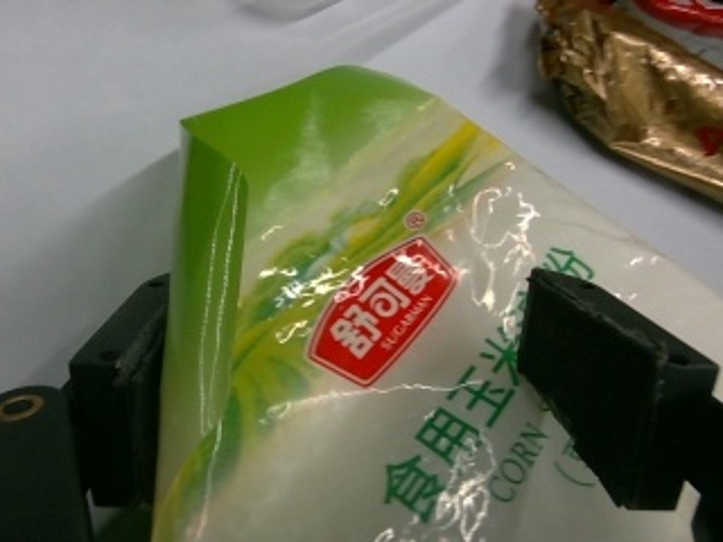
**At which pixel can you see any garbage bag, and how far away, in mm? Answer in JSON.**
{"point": null, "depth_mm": null}

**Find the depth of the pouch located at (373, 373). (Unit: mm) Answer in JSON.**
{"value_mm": 90}

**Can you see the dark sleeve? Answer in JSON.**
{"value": false}

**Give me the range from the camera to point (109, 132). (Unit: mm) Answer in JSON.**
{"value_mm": 129}

